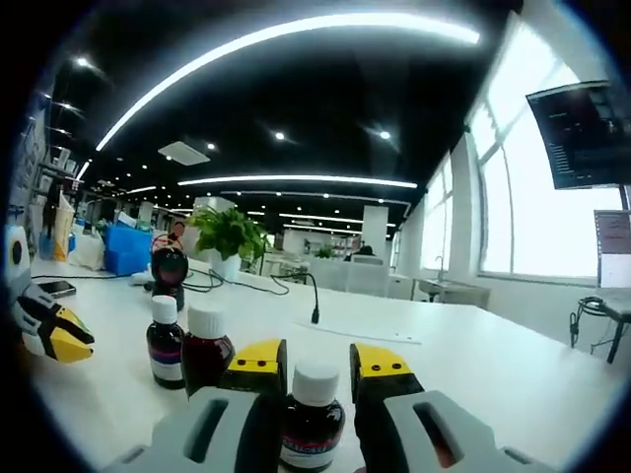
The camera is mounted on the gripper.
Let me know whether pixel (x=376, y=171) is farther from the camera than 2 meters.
yep

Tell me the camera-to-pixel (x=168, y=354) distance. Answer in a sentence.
The z-distance from the camera to pixel (x=168, y=354) is 0.14 meters.

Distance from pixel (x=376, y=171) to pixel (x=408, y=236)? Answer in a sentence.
From pixel (x=408, y=236) to pixel (x=376, y=171) it is 2.18 meters.

